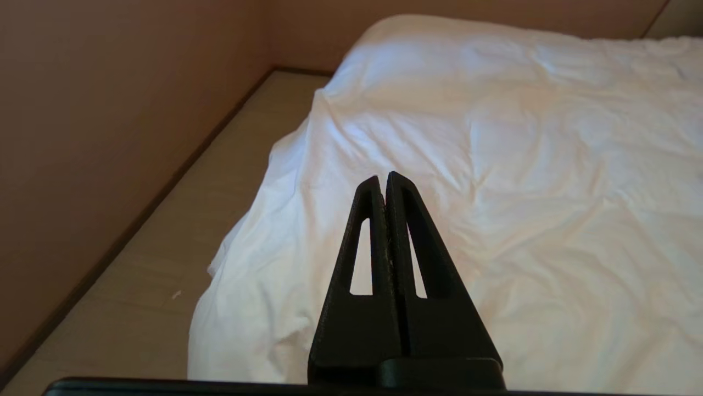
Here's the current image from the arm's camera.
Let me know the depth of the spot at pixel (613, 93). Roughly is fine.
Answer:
1.15m
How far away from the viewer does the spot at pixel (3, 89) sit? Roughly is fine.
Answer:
0.85m
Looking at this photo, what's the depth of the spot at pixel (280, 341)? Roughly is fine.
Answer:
0.48m
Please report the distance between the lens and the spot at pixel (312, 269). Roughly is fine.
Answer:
0.52m
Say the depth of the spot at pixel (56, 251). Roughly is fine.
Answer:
1.05m
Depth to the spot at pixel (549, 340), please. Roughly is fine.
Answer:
0.48m
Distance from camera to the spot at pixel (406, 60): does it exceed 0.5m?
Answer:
yep
